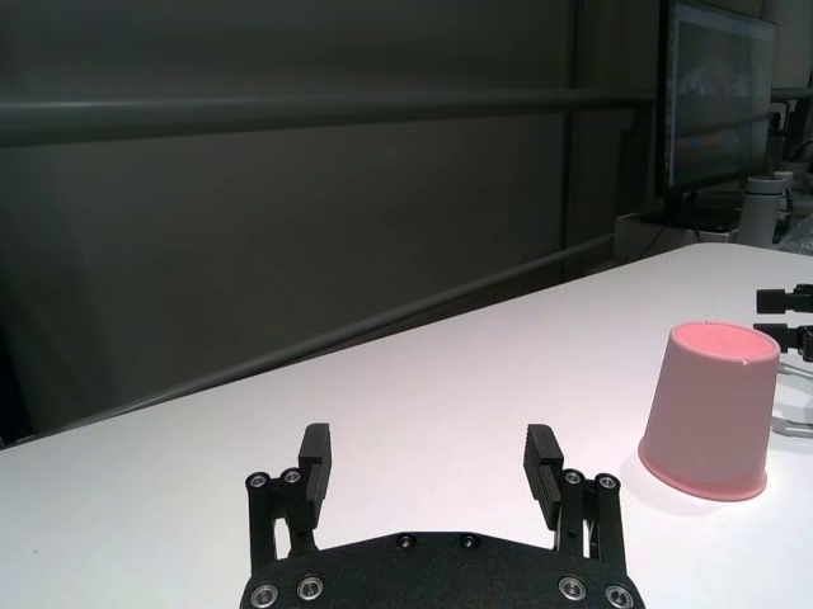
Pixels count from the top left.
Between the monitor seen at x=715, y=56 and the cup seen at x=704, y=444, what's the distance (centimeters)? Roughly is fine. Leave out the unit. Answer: 112
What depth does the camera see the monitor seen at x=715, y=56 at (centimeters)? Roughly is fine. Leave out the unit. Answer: 106
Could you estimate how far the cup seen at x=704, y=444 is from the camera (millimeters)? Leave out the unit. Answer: 263
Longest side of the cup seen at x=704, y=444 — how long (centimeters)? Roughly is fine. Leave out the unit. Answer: 10
